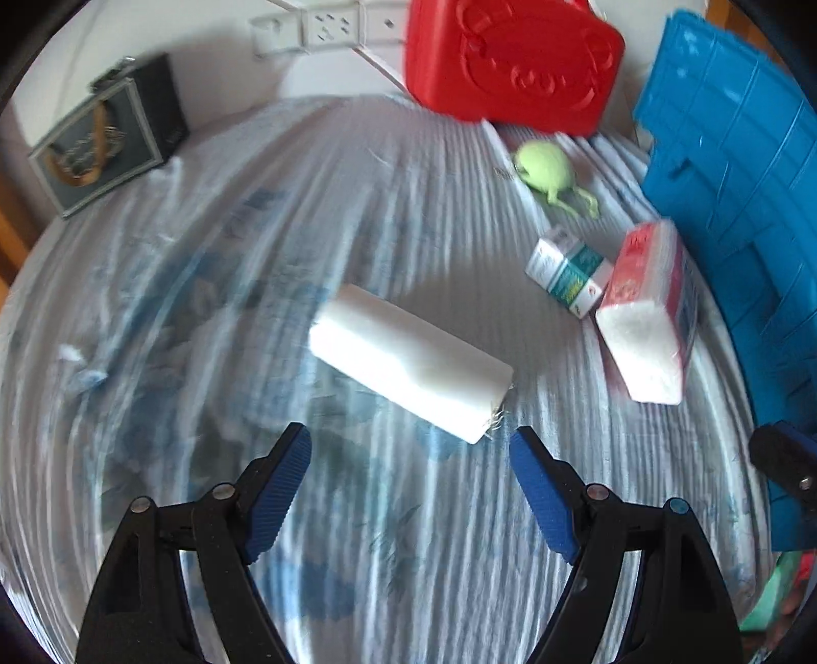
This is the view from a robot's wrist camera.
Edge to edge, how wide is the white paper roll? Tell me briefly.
4.4cm, roughly.
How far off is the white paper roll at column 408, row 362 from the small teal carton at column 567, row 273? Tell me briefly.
Close to 13.7cm.
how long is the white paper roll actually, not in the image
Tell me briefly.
Probably 10.3cm.
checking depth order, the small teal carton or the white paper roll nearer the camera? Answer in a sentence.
The white paper roll is the nearer one.
